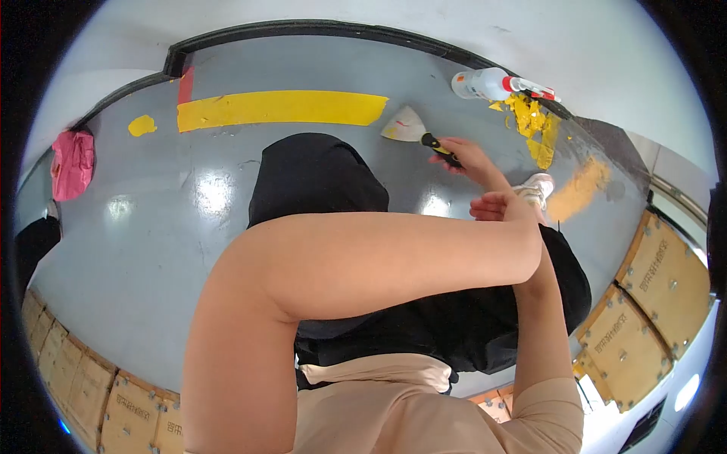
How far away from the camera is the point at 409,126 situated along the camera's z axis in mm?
464

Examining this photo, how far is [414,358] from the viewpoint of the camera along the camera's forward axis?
32.2cm

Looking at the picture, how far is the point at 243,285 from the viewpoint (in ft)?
0.37

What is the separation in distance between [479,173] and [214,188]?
0.62 metres

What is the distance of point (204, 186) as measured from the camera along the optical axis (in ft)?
1.61

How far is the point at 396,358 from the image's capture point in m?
0.31

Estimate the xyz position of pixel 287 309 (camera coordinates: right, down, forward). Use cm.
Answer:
(-4.9, 3.9, 12.5)

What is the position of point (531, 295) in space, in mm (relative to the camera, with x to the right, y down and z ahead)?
(224, 75, 264)

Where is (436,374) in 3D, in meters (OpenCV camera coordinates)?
(0.106, 0.221, 0.330)

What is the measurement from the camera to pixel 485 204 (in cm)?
27.2

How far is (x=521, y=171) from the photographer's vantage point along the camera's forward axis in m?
0.60

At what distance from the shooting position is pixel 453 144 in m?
0.41

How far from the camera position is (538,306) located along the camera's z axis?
9.77 inches
